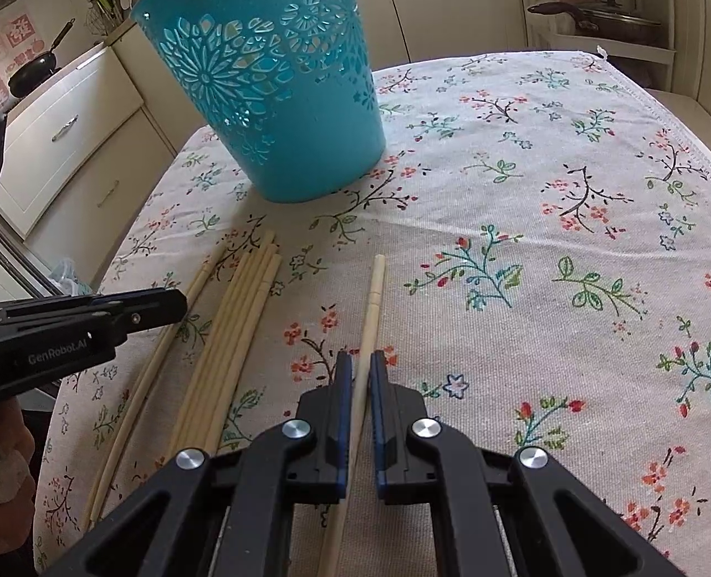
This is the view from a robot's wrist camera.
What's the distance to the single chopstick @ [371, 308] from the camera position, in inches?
5.7 in.
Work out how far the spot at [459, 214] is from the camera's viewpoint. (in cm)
Roughly 16.4 cm from the viewpoint.
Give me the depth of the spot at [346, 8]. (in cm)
I'd say 13.3 cm.
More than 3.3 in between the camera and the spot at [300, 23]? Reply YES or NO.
YES.
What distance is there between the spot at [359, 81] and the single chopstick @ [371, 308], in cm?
Looks like 12.8 cm.
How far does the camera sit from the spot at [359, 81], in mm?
Close to 168 mm.
